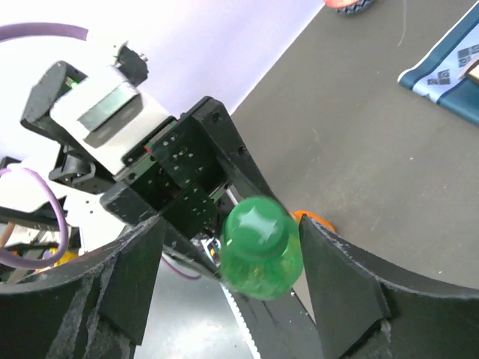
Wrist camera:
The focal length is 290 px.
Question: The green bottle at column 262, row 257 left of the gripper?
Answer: no

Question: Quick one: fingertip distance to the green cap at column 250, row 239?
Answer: 0.7 in

